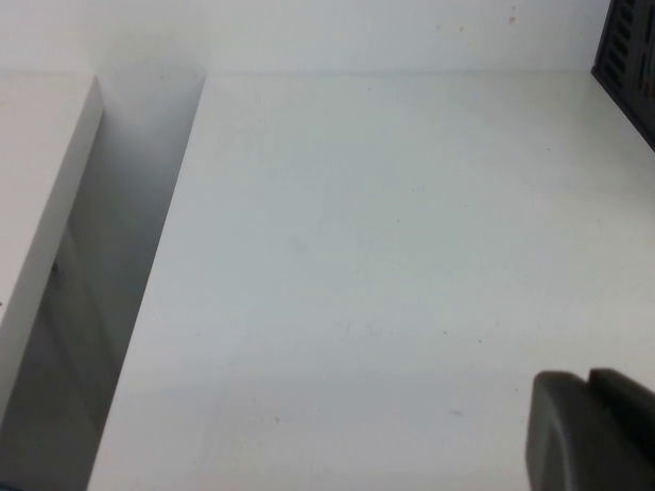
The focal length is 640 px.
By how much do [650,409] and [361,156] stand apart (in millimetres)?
399

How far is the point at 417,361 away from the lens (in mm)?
332

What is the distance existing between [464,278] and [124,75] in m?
0.37

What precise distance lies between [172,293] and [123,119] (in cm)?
29.5

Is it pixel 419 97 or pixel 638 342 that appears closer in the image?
pixel 638 342

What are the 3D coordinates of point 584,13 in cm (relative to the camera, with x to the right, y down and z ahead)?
(21.8, -19.7, 55.0)

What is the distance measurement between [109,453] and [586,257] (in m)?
0.29

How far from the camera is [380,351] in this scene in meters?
0.34

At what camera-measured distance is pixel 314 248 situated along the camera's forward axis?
1.311ft

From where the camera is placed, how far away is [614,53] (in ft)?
1.78

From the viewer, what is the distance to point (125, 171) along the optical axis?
0.64 meters

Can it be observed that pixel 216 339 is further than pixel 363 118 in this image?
No

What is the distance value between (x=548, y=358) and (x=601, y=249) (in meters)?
0.10

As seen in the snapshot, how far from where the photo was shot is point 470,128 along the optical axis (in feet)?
1.69

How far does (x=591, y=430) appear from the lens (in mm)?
87

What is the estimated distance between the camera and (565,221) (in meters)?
0.42

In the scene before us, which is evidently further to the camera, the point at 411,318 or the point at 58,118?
the point at 58,118

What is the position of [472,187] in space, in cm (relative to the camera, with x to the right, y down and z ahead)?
(10.2, -4.1, 45.2)

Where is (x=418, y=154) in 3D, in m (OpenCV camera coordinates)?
(0.069, -0.068, 0.484)

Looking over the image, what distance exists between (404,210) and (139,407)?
0.21m

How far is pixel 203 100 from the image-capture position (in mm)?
544
